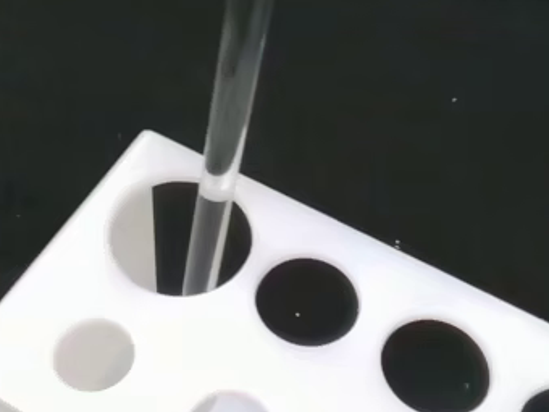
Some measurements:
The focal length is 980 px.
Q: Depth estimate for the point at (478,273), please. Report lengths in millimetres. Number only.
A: 316
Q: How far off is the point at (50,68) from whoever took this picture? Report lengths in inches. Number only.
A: 13.8
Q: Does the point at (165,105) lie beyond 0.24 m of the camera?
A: Yes.
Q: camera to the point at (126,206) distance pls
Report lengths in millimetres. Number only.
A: 216
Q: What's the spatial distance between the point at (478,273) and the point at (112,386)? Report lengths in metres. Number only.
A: 0.157
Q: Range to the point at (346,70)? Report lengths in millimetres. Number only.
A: 360
